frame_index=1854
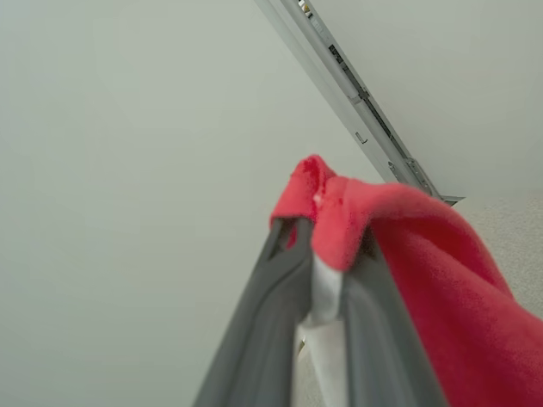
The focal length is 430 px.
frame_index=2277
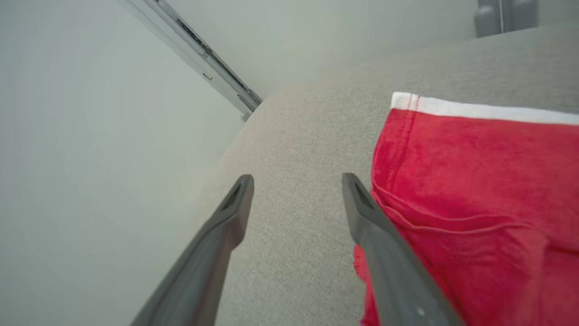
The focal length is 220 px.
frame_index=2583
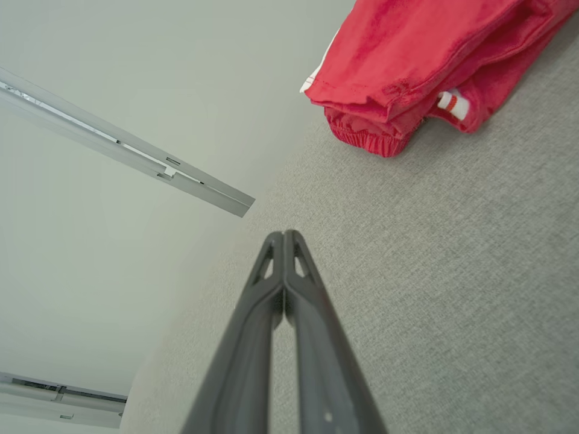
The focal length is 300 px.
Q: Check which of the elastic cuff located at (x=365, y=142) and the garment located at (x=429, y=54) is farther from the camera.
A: elastic cuff
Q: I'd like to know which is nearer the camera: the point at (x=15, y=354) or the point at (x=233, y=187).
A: point at (x=233, y=187)
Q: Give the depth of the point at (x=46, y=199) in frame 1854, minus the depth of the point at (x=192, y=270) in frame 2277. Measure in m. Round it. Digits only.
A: 0.66
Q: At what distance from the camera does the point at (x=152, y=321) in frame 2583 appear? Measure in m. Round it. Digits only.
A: 1.03
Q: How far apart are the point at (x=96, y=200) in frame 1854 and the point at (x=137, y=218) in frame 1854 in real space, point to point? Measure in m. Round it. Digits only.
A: 0.07
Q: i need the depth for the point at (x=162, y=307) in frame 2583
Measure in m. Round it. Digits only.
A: 1.01
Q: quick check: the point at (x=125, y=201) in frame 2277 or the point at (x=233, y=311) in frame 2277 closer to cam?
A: point at (x=233, y=311) in frame 2277
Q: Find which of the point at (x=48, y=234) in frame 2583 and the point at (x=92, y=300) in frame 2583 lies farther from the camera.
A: point at (x=92, y=300) in frame 2583
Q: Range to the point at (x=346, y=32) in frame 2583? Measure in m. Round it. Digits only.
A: 0.25
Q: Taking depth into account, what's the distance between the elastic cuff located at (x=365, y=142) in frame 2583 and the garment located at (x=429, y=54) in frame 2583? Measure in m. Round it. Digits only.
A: 0.08
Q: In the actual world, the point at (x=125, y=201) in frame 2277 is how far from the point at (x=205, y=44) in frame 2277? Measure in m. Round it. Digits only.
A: 0.79
